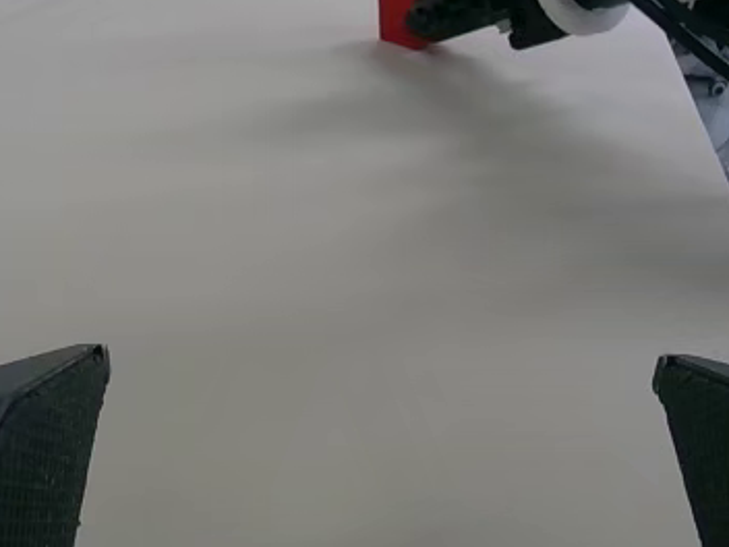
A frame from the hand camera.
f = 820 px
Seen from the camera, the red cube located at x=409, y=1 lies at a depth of 44.9 centimeters.
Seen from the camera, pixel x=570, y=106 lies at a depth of 38.6 centimeters.
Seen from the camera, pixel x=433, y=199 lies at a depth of 30.1 centimeters.
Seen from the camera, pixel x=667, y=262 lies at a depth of 27.3 centimeters.
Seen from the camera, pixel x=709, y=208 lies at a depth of 30.5 centimeters.
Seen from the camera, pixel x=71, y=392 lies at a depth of 8.7 centimeters.
